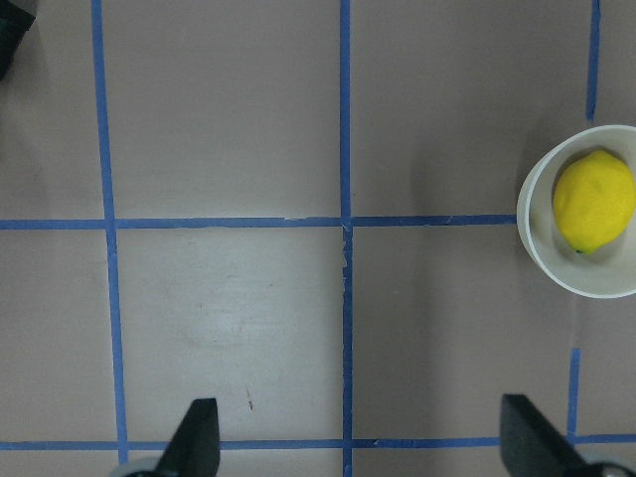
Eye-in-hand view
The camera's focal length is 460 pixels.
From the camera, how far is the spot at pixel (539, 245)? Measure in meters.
Approximately 0.473 m
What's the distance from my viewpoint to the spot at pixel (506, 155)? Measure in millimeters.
Approximately 462 mm
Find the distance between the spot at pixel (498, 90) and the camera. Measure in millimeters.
Approximately 455 mm
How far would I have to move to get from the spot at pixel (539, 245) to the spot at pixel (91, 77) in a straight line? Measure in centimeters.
Approximately 47.9 cm
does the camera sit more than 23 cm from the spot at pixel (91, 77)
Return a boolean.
True
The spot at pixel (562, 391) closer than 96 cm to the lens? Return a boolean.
True
